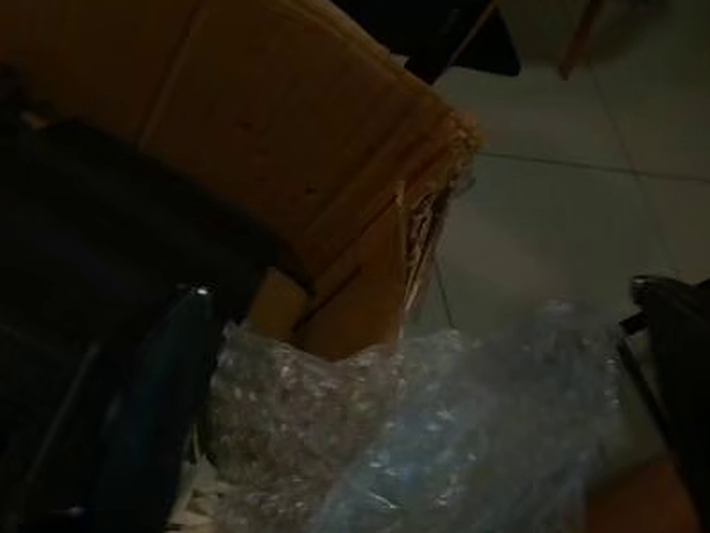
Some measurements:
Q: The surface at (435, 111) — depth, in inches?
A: 10.6 in
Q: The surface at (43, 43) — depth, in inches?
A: 11.9 in
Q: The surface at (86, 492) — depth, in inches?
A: 2.7 in
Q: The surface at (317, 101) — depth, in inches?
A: 11.1 in
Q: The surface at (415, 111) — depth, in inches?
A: 10.7 in
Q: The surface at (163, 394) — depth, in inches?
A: 3.5 in
